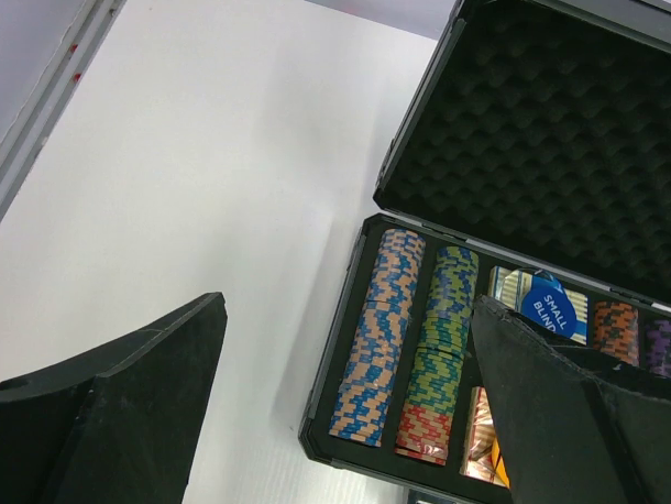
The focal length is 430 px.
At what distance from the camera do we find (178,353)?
0.111 m

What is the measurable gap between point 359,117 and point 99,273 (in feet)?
1.018

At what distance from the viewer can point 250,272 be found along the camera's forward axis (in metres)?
0.402

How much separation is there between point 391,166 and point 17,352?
336 mm

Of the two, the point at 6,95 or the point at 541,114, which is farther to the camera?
the point at 6,95

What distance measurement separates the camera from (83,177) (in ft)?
1.351

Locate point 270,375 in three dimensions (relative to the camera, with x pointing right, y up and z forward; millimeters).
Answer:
(-57, -107, 372)

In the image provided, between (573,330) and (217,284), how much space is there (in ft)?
1.018

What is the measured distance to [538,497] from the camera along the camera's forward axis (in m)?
0.096

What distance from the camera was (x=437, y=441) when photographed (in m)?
0.308

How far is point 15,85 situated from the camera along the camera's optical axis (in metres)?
0.445

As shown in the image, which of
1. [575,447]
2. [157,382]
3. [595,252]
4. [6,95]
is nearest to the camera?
[575,447]

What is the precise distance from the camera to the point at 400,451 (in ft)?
1.021

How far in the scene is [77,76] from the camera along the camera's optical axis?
46.4cm

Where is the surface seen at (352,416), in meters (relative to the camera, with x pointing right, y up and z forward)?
(0.012, -0.118, 0.308)

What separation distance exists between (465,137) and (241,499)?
1.071 ft

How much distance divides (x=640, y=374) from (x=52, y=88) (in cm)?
55.7

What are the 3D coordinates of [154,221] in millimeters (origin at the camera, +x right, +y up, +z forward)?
(-171, 29, 407)

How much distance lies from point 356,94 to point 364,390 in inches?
13.35

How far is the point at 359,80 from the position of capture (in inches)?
19.92

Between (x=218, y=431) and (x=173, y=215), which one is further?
(x=173, y=215)

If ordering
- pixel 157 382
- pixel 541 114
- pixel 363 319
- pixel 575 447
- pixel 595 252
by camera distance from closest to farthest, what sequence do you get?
pixel 575 447
pixel 157 382
pixel 541 114
pixel 363 319
pixel 595 252

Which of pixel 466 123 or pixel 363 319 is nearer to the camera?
pixel 466 123
